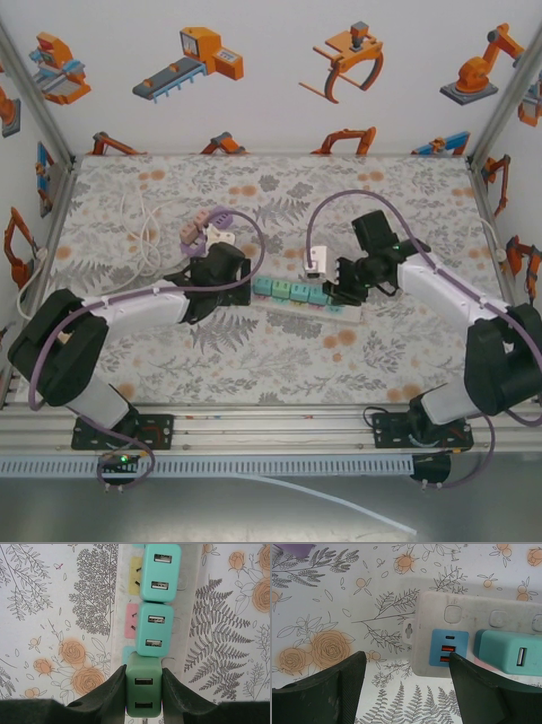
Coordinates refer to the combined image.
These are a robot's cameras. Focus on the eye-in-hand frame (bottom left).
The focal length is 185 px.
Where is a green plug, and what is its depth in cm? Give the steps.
Position in the image: (143, 698)
Edges: (144, 656), (144, 717)
Size in pixels = 717 - 656 = 61 px
Real size: about 4.4 cm
Depth = focal length * real size / size in pixels = 185 * 4.4 / 61 = 13.3 cm
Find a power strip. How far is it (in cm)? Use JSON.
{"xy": [157, 632], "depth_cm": 13.7}
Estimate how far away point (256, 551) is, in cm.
20.5
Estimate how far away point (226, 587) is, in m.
0.211
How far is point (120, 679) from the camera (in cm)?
11.3
